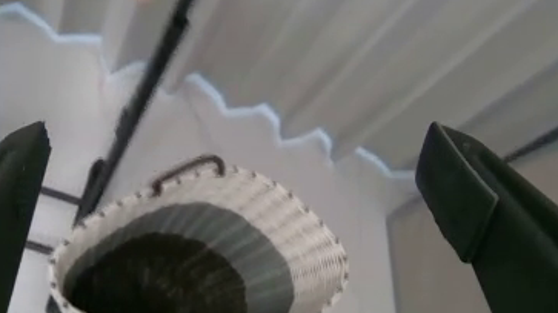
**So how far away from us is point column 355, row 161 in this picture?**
roughly 1.75 meters

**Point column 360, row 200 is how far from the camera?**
roughly 1.68 meters

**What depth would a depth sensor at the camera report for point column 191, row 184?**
roughly 0.86 meters

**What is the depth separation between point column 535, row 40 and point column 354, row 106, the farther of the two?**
roughly 0.23 meters

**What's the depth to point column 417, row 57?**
roughly 1.39 meters

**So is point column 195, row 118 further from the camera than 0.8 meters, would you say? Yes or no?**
yes

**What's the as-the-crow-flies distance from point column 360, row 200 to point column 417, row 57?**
roughly 0.51 meters

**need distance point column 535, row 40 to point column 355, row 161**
roughly 0.64 meters

